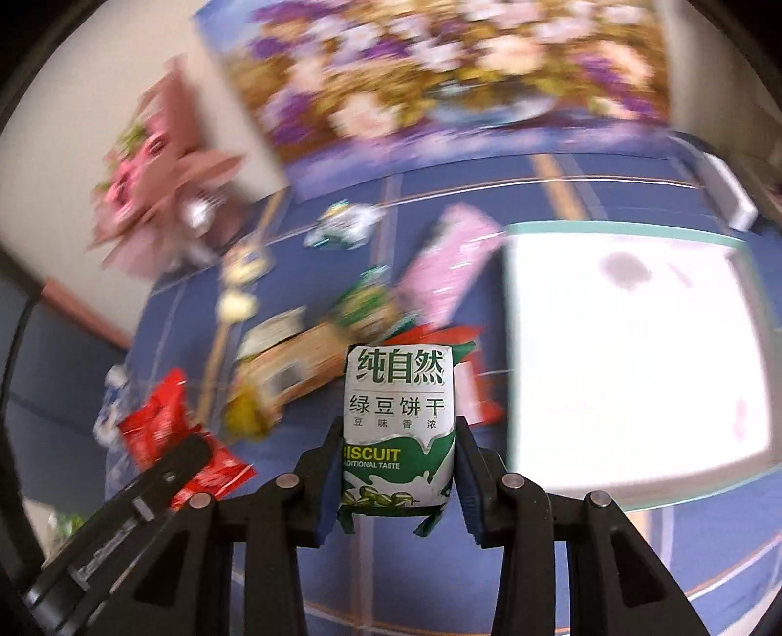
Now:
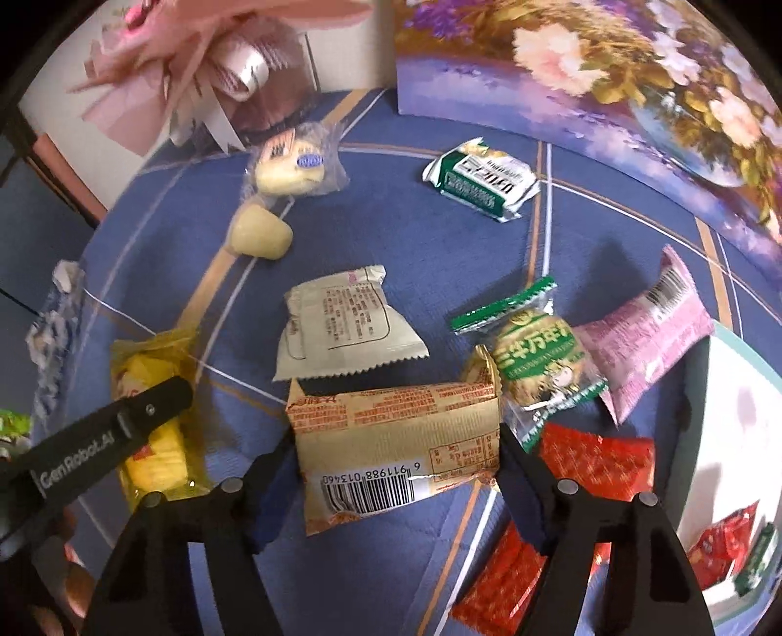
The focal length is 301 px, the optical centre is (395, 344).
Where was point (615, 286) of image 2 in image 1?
hidden
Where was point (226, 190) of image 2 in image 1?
[215, 290]
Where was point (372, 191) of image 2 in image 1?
[290, 262]
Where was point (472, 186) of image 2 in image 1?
[331, 237]
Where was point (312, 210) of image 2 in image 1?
[266, 283]
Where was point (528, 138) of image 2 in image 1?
[380, 179]
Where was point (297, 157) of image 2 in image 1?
[245, 258]
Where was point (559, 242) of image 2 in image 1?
[394, 241]
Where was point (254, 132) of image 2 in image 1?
[220, 247]
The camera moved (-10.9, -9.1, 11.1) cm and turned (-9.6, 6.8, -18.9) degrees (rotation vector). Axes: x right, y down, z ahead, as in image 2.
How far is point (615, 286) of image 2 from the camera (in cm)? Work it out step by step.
Same point in image 1: hidden, so can't triangulate
Depth ≈ 16.8 cm
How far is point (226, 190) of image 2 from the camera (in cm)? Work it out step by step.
Same point in image 1: (215, 290)
Lens distortion: too large to triangulate
Depth ≈ 24.4 cm
